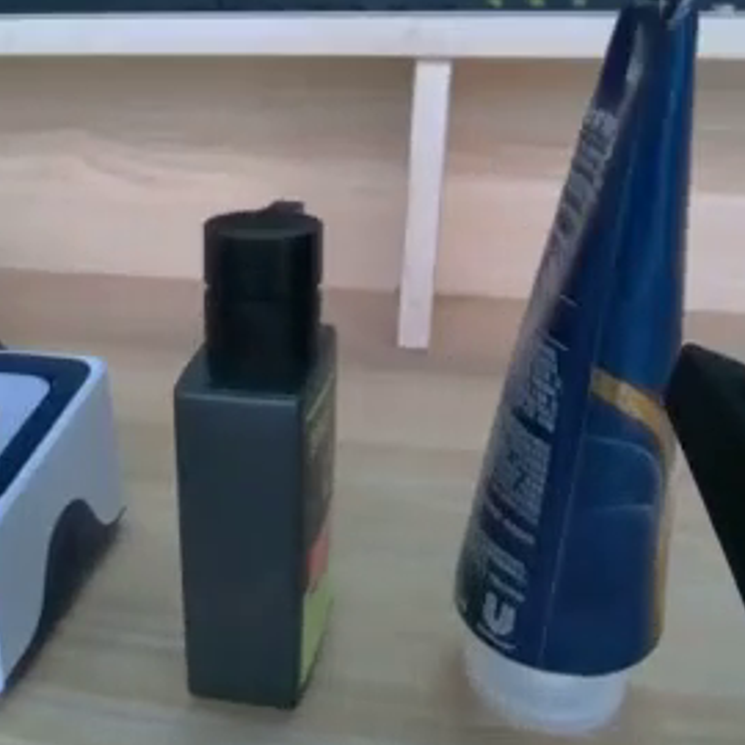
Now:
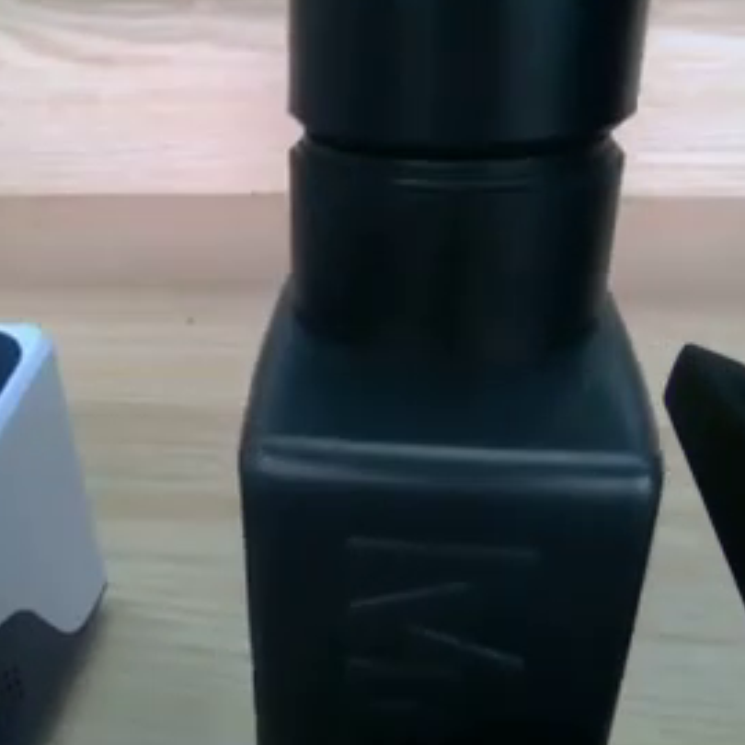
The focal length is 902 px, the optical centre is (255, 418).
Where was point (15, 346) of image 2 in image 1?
[86, 367]
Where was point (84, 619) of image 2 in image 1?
[112, 520]
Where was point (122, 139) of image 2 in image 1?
[159, 236]
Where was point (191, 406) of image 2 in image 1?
hidden
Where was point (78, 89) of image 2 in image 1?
[129, 199]
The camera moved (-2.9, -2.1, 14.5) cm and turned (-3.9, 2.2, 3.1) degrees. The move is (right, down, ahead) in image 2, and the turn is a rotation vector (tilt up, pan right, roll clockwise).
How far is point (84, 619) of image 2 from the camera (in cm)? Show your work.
Same point in image 1: (112, 520)
Lens distortion: small
Corrected for the turn = (112, 520) rotated by (3.9, -2.2, -3.1) degrees = (81, 467)
Parallax in y = 467 - 619 = -152 px
Pixels from centre = 467 - 418 = 49 px
Depth = (focal length * move down - pixels from centre * move ahead) / parallax = (902 * (-2.1) - 49 * 14.5) / (-152) = (-1894.2 - 710.5) / (-152) = -2604.7 / (-152) = 17.1 cm
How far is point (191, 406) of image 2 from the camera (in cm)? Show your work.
Same point in image 1: hidden, so can't triangulate
Estimated depth ~ 26.5 cm
